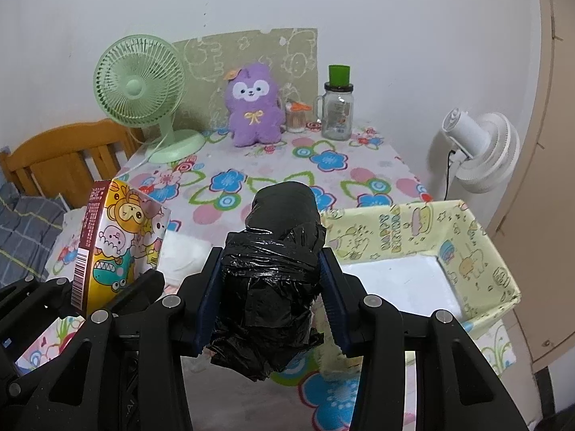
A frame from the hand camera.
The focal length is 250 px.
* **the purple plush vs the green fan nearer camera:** green fan
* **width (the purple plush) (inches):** 5
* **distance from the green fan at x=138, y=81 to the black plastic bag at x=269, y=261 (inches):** 19
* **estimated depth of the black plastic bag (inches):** 4
